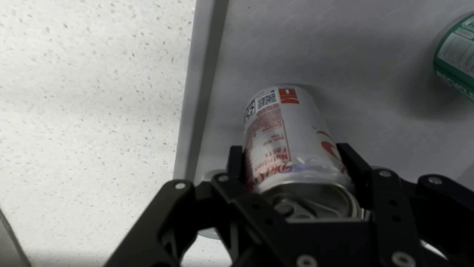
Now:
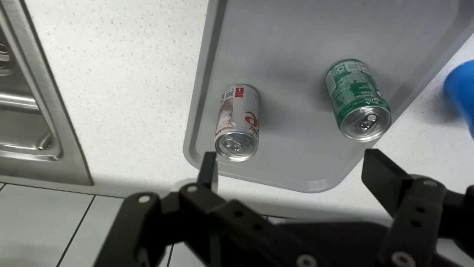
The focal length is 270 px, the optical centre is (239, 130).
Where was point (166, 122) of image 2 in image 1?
[139, 157]
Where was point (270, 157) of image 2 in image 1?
hidden
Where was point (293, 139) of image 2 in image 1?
hidden
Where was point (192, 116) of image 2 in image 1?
[184, 143]
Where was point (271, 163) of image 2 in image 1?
hidden
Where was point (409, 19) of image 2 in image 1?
out of view
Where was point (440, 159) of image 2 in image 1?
out of view
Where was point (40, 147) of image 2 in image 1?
out of view
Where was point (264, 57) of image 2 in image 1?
[322, 15]
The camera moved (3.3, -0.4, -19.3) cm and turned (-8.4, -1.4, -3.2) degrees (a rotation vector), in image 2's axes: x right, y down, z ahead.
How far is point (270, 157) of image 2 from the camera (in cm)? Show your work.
Same point in image 1: hidden, so can't triangulate
Estimated depth: about 50.0 cm
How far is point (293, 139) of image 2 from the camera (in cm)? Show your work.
Same point in image 1: hidden, so can't triangulate
Estimated depth: about 46.6 cm
